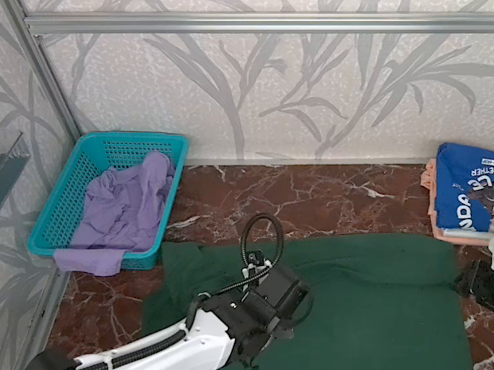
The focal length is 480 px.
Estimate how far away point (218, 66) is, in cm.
106.8
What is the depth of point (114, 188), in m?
1.166
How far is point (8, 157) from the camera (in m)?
0.747
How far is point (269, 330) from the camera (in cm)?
67.4
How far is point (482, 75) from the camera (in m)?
1.104
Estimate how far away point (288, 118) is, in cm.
118.5
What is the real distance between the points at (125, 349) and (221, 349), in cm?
11.6
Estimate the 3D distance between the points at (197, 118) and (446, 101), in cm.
60.3
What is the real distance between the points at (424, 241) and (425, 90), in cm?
35.1
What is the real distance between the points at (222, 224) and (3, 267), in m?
0.443
